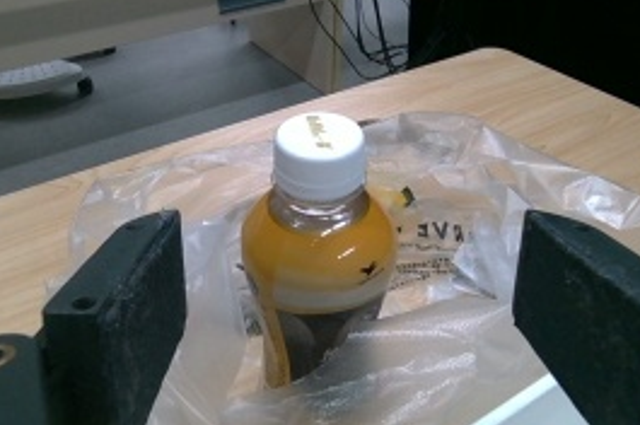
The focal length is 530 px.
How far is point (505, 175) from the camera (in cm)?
32.1
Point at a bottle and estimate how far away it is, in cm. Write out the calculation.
Pixel: (317, 228)
Endpoints: (293, 116), (337, 346)
Size in the image = √((337 - 293)² + (346 - 116)²) = 234 px
Actual size ≈ 8.4 cm
Distance = focal length · actual size / size in the image = 530 · 8.4 / 234 = 19.0 cm
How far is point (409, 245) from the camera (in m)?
0.351
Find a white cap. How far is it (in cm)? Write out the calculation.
Pixel: (322, 141)
Endpoints: (274, 155), (365, 155)
Size in the image = 365 - 274 = 91 px
Actual size ≈ 2.9 cm
Distance = focal length · actual size / size in the image = 530 · 2.9 / 91 = 16.9 cm
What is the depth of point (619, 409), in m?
0.075
